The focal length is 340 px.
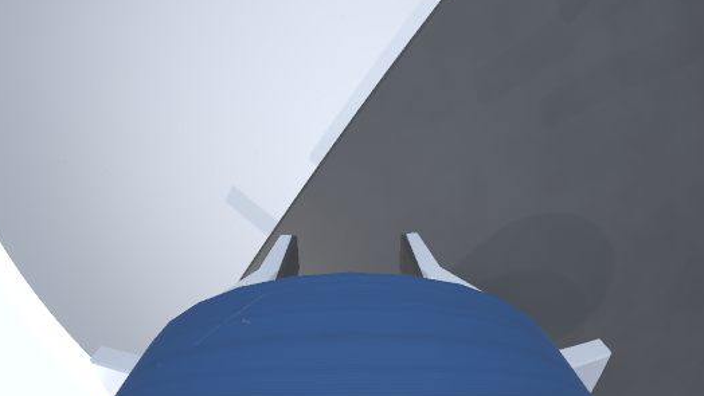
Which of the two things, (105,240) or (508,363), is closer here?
(508,363)

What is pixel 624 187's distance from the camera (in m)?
0.148

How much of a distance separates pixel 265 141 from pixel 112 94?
0.947m

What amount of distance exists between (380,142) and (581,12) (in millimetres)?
127

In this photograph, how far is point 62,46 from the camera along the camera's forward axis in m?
1.323

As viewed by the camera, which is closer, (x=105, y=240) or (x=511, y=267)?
(x=511, y=267)

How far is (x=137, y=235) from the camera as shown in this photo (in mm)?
1701

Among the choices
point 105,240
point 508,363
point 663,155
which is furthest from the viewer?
point 105,240

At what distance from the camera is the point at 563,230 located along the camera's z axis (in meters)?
0.168

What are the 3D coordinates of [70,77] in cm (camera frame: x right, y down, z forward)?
(-165.3, -68.5, 139.0)

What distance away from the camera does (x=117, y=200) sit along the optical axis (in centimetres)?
163.8

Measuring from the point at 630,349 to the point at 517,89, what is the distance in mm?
234

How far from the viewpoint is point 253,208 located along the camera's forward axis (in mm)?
1386

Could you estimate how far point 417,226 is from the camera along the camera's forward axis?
0.620 ft

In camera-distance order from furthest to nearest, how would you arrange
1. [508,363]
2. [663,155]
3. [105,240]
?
1. [105,240]
2. [663,155]
3. [508,363]

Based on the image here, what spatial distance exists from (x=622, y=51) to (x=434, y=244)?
153 millimetres

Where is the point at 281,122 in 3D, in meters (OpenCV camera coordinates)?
(-0.260, -0.276, 1.196)

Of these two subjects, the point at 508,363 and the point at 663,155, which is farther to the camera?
the point at 663,155

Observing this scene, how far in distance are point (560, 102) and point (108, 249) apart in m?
2.516

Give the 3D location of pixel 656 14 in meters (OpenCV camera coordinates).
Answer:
(0.161, -0.094, 0.105)

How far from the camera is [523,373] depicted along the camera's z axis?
23mm

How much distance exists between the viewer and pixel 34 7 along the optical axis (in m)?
1.269

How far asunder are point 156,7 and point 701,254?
1.695 metres
